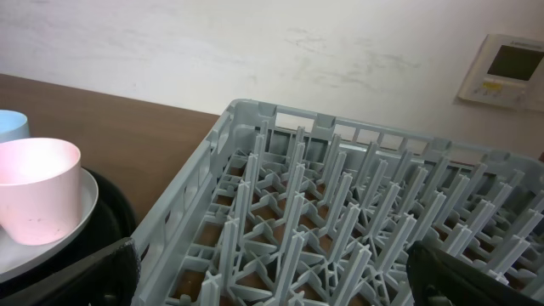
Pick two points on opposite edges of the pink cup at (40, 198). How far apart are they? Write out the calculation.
Actual span ≈ 10.2 cm
Edge pixels: (40, 138), (40, 244)
Span in pixels = 244 - 138 = 106 px
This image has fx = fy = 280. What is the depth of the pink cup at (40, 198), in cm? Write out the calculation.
Depth = focal length · actual span / span in pixels = 280 · 10.2 / 106 = 26.9 cm
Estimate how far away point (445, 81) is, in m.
0.55
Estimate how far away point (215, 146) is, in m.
0.33
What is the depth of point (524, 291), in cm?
29.3
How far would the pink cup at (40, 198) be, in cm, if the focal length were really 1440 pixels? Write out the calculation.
Depth = focal length · actual span / span in pixels = 1440 · 10.2 / 106 = 138.6 cm
